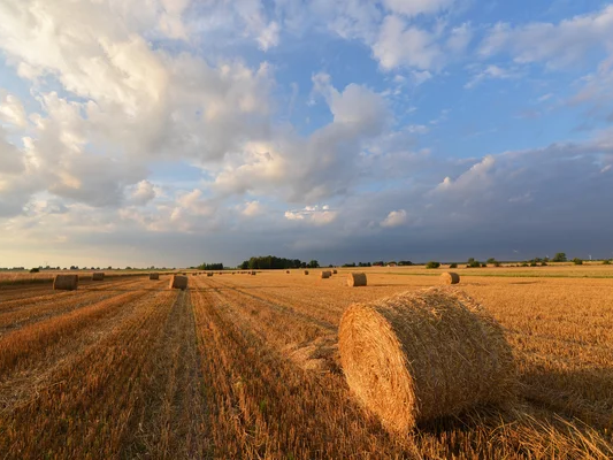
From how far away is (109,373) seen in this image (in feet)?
19.3

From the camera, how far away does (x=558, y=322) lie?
408 inches

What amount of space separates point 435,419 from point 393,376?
731 mm

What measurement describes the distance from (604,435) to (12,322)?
51.8ft

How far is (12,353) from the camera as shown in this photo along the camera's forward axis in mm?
6847

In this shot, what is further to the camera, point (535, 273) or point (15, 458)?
point (535, 273)

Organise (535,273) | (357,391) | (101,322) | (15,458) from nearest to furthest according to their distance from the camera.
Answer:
(15,458), (357,391), (101,322), (535,273)

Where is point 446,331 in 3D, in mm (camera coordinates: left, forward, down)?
(-2012, 4774, 1482)

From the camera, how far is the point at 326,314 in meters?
12.8

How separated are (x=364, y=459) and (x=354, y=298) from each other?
1502 centimetres

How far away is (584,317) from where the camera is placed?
1105 centimetres

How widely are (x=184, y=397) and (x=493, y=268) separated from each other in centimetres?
7605

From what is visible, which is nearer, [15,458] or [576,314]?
[15,458]

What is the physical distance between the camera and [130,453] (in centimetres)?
354

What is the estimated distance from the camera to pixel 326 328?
1015 cm

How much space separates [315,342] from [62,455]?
5.85 metres

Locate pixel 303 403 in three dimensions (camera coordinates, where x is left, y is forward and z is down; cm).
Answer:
(6, 480, 258)

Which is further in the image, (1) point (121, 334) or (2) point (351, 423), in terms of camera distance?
(1) point (121, 334)

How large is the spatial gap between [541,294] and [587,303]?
337 cm

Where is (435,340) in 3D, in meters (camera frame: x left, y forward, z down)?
(-1.78, 4.60, 1.56)

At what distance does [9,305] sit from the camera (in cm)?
1569

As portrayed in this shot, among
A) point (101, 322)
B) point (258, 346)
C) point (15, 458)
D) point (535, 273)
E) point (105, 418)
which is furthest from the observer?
point (535, 273)

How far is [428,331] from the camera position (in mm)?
4702
